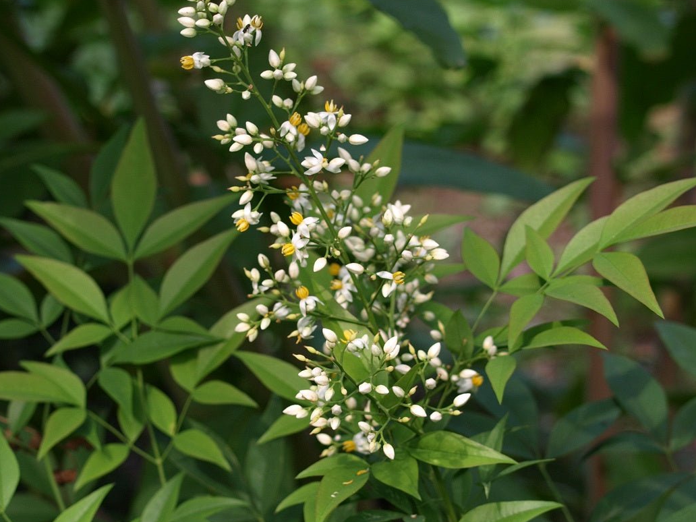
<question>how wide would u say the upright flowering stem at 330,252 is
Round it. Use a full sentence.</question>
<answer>The width of the upright flowering stem at 330,252 is 3 inches.</answer>
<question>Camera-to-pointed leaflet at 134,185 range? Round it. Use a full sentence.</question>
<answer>From the lens, the pointed leaflet at 134,185 is about 29 inches away.</answer>
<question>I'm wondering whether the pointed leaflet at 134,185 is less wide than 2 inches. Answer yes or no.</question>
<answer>Yes.</answer>
